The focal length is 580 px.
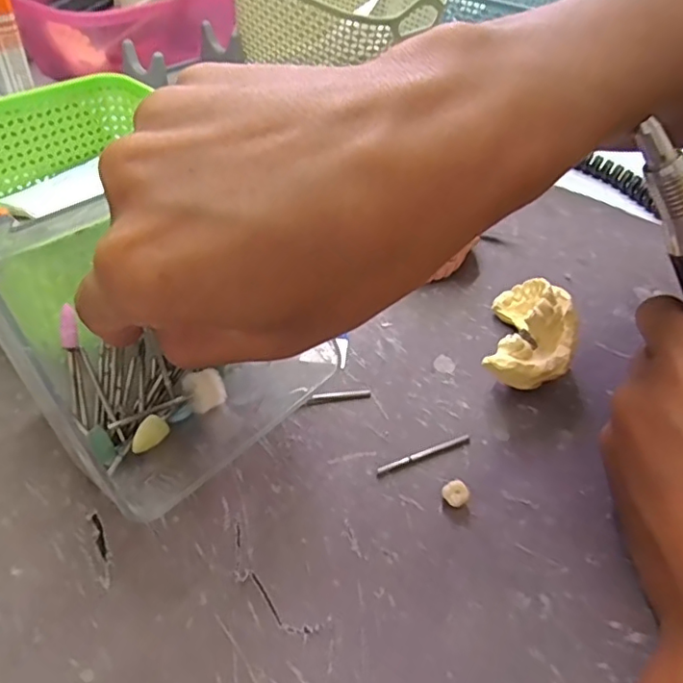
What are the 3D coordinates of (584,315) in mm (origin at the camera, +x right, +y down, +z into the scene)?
(132, -14, 314)

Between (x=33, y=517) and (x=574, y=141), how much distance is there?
21.1 cm

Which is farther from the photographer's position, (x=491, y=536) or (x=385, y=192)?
(x=491, y=536)

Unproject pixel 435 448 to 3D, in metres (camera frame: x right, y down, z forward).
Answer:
(0.039, 0.044, 0.241)

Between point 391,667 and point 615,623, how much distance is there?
7.9cm

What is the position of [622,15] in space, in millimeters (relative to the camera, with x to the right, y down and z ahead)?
(88, -102, 179)

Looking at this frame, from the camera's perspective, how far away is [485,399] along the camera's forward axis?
0.865ft

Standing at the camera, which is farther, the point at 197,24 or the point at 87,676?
the point at 197,24

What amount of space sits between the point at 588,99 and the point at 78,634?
0.217 m

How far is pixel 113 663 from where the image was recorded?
0.175m

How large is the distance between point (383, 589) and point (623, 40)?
19.1cm

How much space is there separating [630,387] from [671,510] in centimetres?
4.5

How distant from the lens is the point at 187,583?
19.2 centimetres

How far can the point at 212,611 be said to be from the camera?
0.187 m

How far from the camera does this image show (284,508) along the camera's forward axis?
0.216 metres

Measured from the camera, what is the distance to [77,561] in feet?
0.636

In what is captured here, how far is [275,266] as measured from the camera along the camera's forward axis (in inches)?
5.50

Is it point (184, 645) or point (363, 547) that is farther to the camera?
point (363, 547)

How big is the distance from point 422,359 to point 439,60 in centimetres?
15.2

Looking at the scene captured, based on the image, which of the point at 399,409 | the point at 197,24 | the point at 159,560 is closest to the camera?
the point at 159,560

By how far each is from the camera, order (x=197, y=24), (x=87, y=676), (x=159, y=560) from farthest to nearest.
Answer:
(x=197, y=24) → (x=159, y=560) → (x=87, y=676)

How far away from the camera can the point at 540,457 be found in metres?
0.244

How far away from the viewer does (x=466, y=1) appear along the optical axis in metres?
0.471
